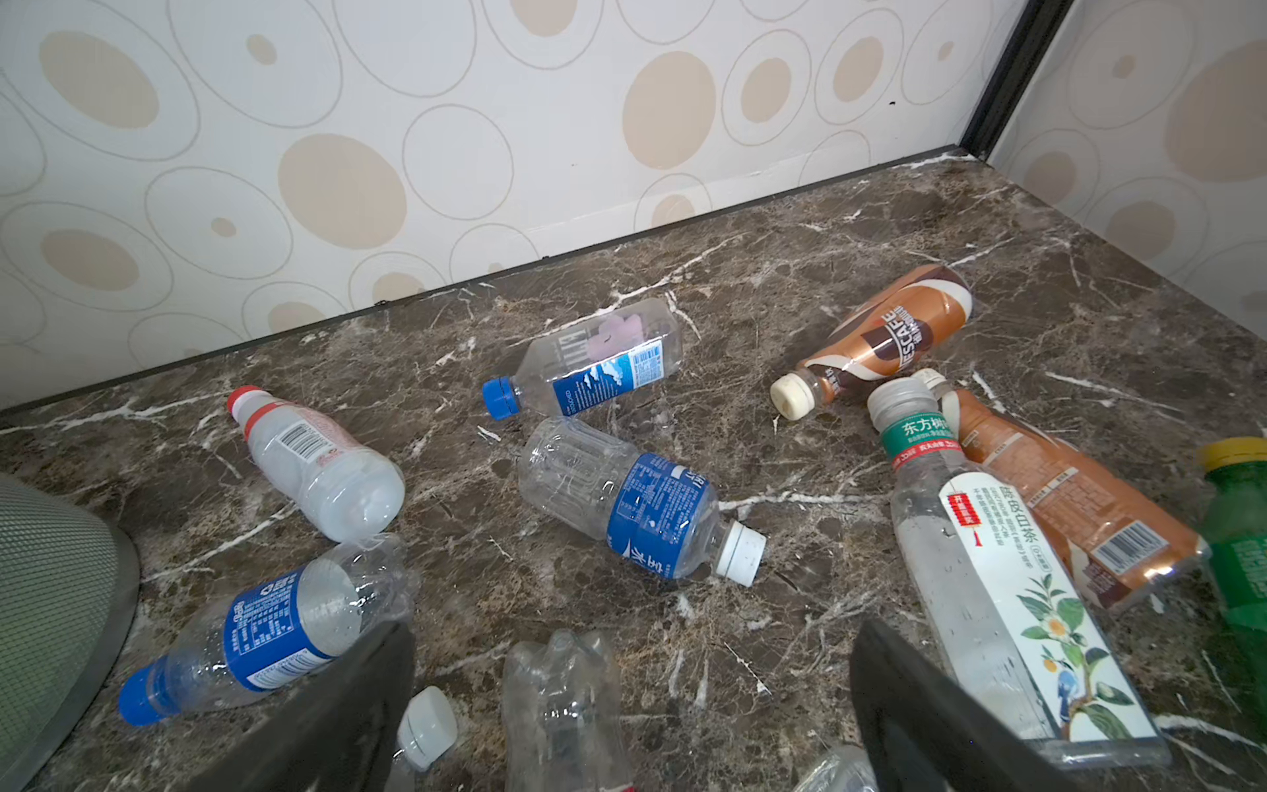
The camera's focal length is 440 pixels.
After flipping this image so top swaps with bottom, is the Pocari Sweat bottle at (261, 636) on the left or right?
left
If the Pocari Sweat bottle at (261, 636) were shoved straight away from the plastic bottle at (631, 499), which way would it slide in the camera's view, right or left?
left
